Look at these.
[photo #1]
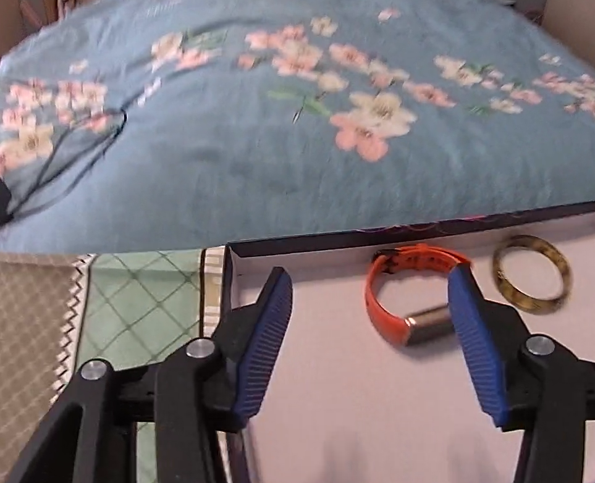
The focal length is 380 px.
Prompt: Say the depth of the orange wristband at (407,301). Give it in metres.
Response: 0.220 m or so.

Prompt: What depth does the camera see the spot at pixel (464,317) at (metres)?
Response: The depth is 0.100 m.

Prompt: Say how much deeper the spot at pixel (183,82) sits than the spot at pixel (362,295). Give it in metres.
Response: It's 0.268 m farther away.

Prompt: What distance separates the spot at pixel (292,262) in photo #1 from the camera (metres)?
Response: The depth is 0.222 m.

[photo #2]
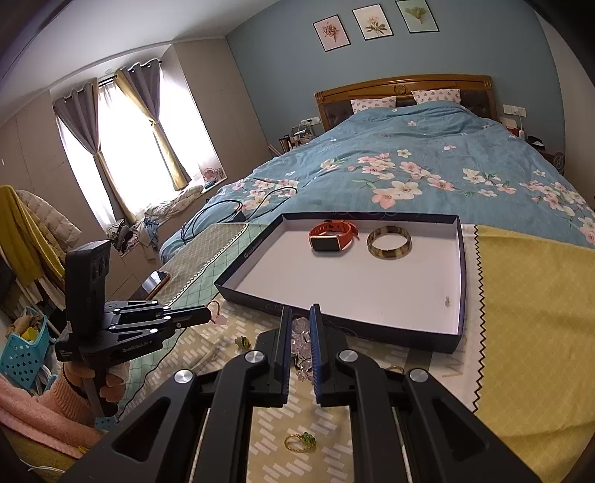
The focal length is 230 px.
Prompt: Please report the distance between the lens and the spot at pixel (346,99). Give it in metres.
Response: I'd estimate 1.837 m.

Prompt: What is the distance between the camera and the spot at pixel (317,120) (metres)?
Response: About 2.237 m from the camera.

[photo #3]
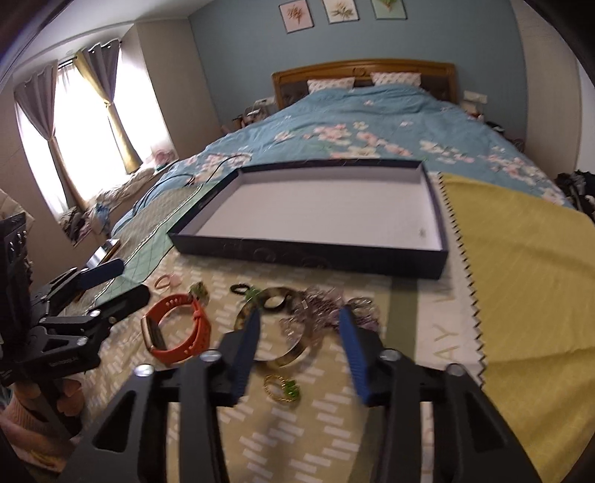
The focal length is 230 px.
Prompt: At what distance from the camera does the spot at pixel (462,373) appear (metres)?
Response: Approximately 0.060 m.

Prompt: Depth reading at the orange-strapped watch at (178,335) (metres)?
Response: 0.175 m, roughly.

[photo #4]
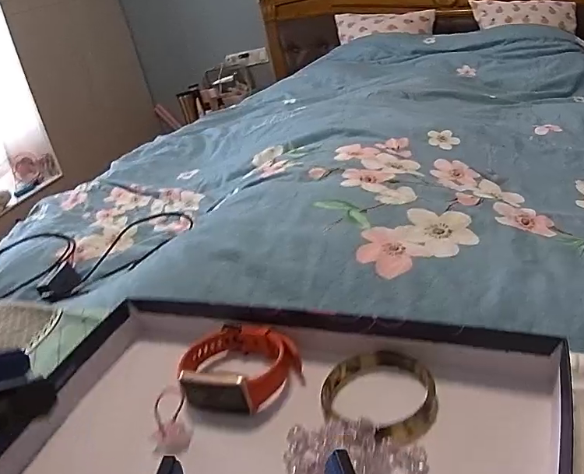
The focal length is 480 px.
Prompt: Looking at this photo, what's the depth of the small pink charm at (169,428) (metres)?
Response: About 0.238 m from the camera.

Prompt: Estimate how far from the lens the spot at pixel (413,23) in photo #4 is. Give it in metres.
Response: 1.850 m.

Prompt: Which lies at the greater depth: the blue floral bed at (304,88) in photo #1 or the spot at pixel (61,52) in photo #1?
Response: The spot at pixel (61,52) in photo #1.

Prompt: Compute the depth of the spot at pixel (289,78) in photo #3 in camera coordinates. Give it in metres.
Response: 1.798 m, roughly.

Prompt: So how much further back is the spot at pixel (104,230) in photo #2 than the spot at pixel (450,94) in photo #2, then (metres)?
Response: The spot at pixel (104,230) in photo #2 sits 0.392 m further back.

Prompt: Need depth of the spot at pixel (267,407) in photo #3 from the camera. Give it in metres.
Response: 0.122 m, roughly.

